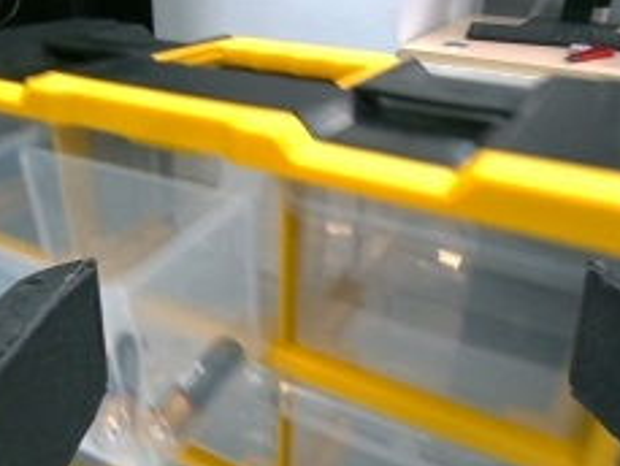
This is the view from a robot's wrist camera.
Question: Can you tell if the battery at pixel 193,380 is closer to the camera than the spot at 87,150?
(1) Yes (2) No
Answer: (1) Yes

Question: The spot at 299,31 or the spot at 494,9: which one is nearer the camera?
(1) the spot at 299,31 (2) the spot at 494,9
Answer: (1) the spot at 299,31

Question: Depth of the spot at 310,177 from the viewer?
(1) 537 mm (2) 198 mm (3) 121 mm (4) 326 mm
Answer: (2) 198 mm

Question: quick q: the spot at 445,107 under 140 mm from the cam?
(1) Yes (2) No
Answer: (2) No

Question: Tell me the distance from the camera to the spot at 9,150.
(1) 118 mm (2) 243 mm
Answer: (2) 243 mm

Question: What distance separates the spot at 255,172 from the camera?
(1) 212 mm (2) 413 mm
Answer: (1) 212 mm

